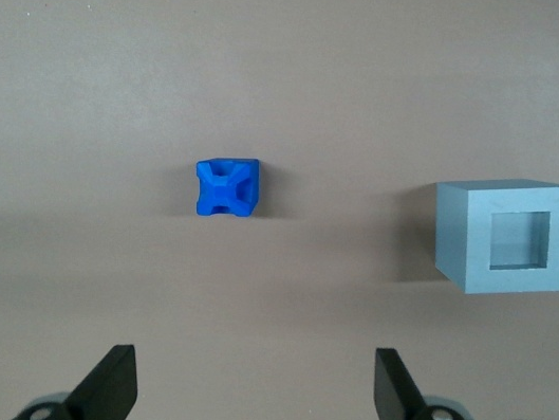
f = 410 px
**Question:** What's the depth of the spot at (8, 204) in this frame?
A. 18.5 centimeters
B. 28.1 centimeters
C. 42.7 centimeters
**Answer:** C

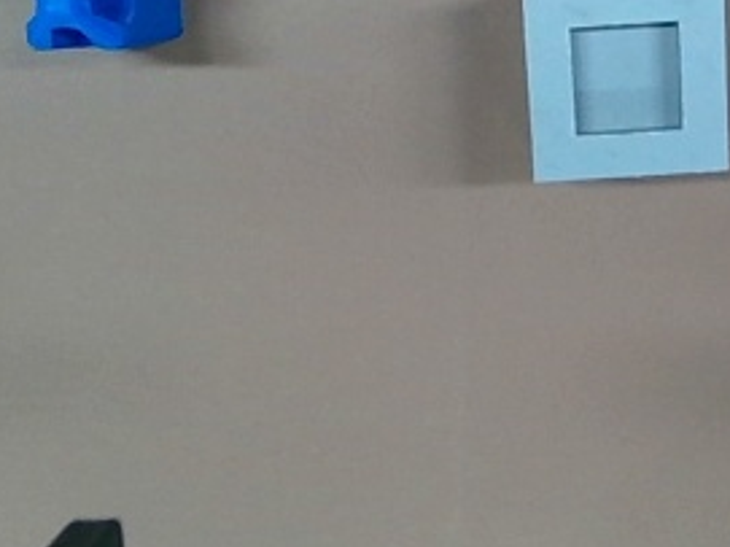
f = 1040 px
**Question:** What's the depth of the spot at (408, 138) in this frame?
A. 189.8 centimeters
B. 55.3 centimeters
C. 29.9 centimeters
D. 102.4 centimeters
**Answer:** B

